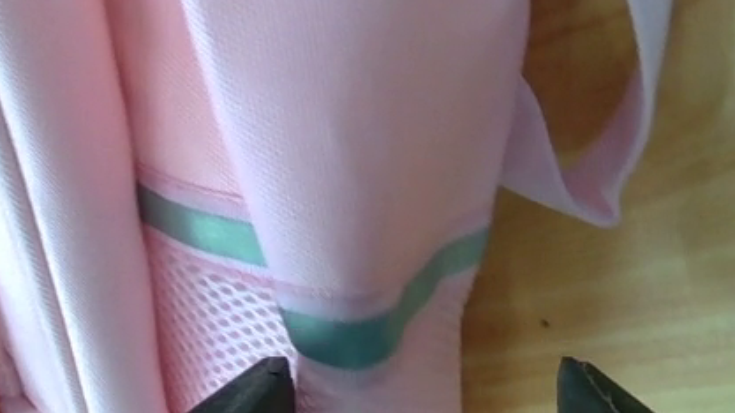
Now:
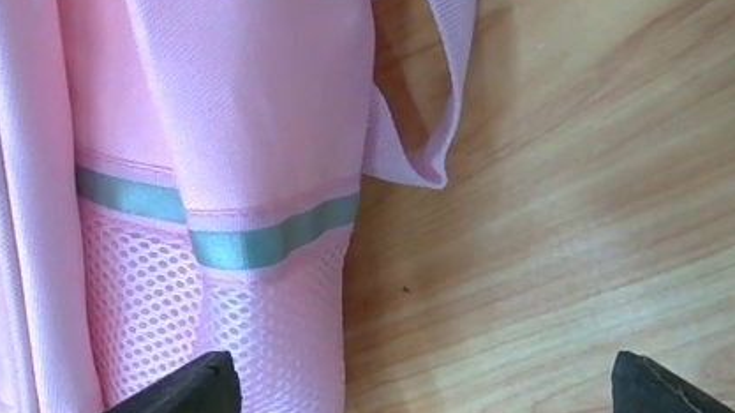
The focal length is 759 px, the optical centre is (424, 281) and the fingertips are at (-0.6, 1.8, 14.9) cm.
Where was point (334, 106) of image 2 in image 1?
[464, 126]
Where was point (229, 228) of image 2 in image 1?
[322, 314]
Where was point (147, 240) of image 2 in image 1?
[229, 285]
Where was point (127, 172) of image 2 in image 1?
[202, 201]
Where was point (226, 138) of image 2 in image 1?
[322, 191]
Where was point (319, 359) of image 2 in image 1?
out of view
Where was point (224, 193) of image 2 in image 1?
[316, 264]
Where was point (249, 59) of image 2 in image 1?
[358, 75]
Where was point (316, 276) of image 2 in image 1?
[429, 346]
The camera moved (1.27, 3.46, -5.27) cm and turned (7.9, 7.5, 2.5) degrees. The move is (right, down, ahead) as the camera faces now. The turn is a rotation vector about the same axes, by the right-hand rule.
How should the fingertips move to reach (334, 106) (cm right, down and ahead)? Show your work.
In image 1: (464, 126)
Lens distortion: small
Corrected for the turn = (464, 126) rotated by (-7.9, -7.5, -2.5) degrees = (360, 233)
Shift in y = 233 − 106 = 127 px
Pixels from centre = 233 − 281 = -48 px
Depth = (focal length × move down − pixels from centre × move ahead) / shift = (759 × 3.46 − (-48) × (-5.27)) / 127 = (2626.14 − 252.96) / 127 = 2373.18 / 127 = 18.7 cm
Right of the camera = (x − centre x) × depth / focal length = (334 − 424) × 18.7 / 759 = -2.2 cm
Down from the camera = (y − centre y) × depth / focal length = (106 − 281) × 18.7 / 759 = -4.3 cm
Offset = (right, down, depth) − fingertips = (-2.2, -4.3, 18.7) − (-0.6, 1.8, 14.9) = (-1.6, -6.1, 3.8) cm
Between the fingers? no
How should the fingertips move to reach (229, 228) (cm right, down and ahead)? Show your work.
In image 1: (322, 314)
Lens distortion: small
Corrected for the turn = (322, 314) rotated by (-7.9, -7.5, -2.5) degrees = (220, 430)
Shift in y = 430 − 228 = 202 px
Pixels from centre = 430 − 281 = 149 px
Depth = (focal length × move down − pixels from centre × move ahead) / shift = (759 × 3.46 − 149 × (-5.27)) / 202 = (2626.14 − (-785.23)) / 202 = 3411.37 / 202 = 16.9 cm
Right of the camera = (x − centre x) × depth / focal length = (229 − 424) × 16.9 / 759 = -4.3 cm
Down from the camera = (y − centre y) × depth / focal length = (228 − 281) × 16.9 / 759 = -1.2 cm
Offset = (right, down, depth) − fingertips = (-4.3, -1.2, 16.9) − (-0.6, 1.8, 14.9) = (-3.7, -3.0, 2.0) cm
Between the fingers? no
